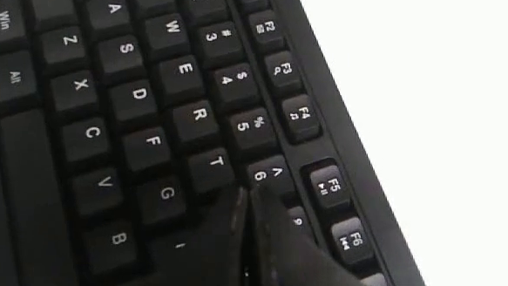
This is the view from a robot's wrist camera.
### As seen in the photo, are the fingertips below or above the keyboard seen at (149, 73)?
Below.

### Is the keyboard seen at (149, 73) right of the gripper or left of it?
Left.

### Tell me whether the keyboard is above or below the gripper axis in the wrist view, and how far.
33 mm up.

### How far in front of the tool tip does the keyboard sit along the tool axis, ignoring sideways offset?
57 mm.

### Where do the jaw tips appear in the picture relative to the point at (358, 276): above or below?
Above.

